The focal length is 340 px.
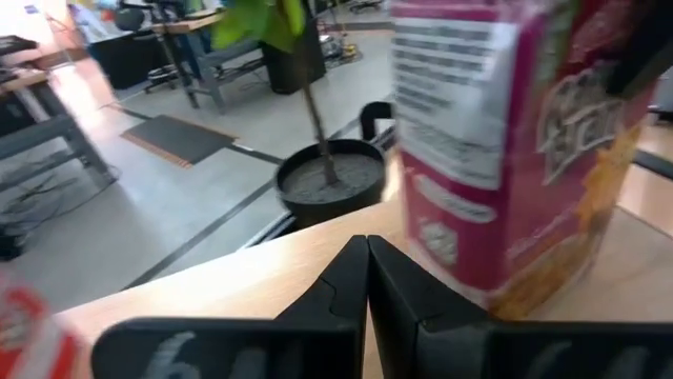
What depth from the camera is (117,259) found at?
1.863 meters

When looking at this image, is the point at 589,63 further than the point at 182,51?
No

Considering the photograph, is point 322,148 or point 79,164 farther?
point 79,164

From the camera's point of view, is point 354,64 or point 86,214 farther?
point 354,64

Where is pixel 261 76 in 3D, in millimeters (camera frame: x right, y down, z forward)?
(-926, -1388, 4072)

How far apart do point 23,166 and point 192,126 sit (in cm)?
133.3

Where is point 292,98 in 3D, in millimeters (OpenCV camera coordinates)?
(-455, -932, 3383)

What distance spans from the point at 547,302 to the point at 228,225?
1910 mm

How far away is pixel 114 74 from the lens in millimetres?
4295

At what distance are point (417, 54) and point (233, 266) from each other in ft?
0.504

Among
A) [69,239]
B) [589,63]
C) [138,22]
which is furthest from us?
[138,22]

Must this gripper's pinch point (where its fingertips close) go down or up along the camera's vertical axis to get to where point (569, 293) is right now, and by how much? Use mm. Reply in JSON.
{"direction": "down", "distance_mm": 24}

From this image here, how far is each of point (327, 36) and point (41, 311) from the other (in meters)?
4.728

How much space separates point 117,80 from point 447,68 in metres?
5.325

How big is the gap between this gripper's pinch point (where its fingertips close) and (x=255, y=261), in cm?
10.6

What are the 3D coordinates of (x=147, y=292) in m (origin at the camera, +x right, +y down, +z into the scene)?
(-0.108, 0.056, 0.191)

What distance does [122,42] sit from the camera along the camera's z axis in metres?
4.097

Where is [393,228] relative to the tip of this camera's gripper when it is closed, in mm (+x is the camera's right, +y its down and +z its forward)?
(21, 2, 86)

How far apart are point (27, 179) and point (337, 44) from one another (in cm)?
335.5

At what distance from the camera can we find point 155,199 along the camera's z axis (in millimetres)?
2320

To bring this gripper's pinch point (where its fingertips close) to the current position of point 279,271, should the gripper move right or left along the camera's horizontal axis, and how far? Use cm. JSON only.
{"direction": "left", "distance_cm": 4.3}

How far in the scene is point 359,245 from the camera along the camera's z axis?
0.096 metres

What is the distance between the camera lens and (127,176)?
105.90 inches

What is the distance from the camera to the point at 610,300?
0.138 meters

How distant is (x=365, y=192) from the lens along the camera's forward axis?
0.318 metres

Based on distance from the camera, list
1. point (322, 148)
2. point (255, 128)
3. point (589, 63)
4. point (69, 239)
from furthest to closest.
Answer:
point (255, 128)
point (69, 239)
point (322, 148)
point (589, 63)

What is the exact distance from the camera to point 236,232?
185.3cm
